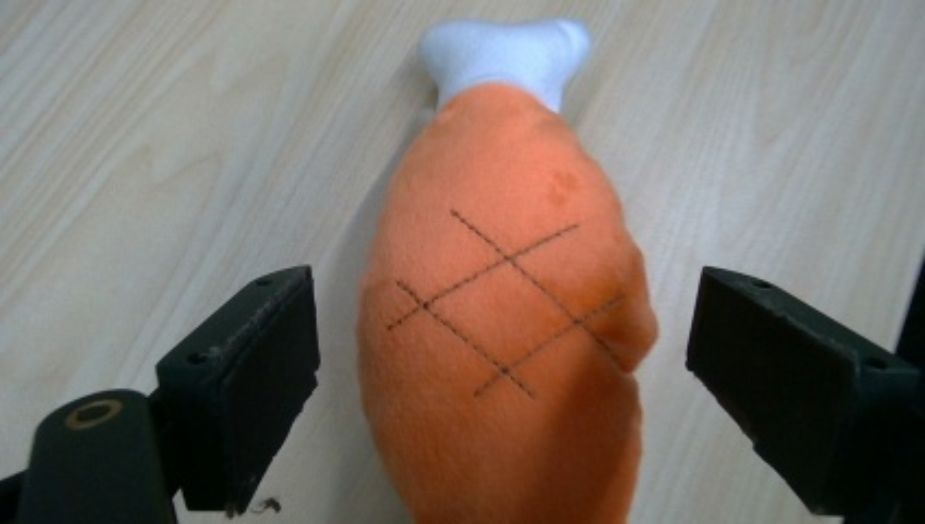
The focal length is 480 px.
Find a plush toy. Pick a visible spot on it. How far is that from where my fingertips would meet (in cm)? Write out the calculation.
Where the fingertips would meet: pixel (502, 293), depth ≈ 11.4 cm
Plush toy: pixel (505, 332), depth ≈ 10.6 cm
Forward = object depth - fingertip depth = 10.6 - 11.4 = -0.8 cm
Right of the fingertips ≈ 0.0 cm
Down from the fingertips ≈ 0.8 cm
Distance = √(forward² + right² + down²) = √((-0.8)² + 0.0² + 0.8²) = 1.1 cm
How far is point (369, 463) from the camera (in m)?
0.146
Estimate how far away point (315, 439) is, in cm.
14.6
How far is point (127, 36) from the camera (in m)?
0.163
